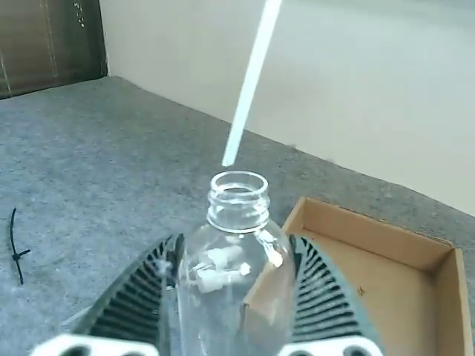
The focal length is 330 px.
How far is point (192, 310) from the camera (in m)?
0.107
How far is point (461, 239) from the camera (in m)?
0.379
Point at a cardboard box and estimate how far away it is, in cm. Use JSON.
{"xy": [406, 274], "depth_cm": 32.7}
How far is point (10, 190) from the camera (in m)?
0.380
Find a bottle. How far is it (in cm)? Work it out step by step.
Pixel: (236, 268)
Edge pixels: (179, 263), (294, 263)
Apparent size = 294 - 179 = 115 px
Actual size ~ 3.7 cm
Distance = focal length * actual size / apparent size = 330 * 3.7 / 115 = 10.6 cm
